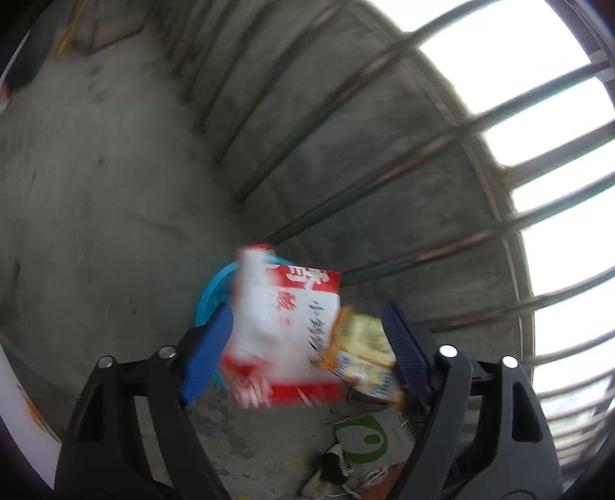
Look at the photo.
Give the depth of the spot at [133, 208] relative to the camera. Round it. Don't use digits. Answer: Forty-eight centimetres.
From this vantage point, how far off is the spot at [313, 414]? Round it. Don't use digits. Answer: Sixty centimetres.
How far is the spot at [133, 208] located from the spot at [313, 414]? Round it. Don't use digits. Answer: Seventy-eight centimetres.
Is the spot at [227, 104] located more distant from the camera compared to the spot at [391, 221]? Answer: Yes.
Find the depth of the spot at [464, 164]. Round it. Don't use digits. Answer: Thirty-six centimetres.
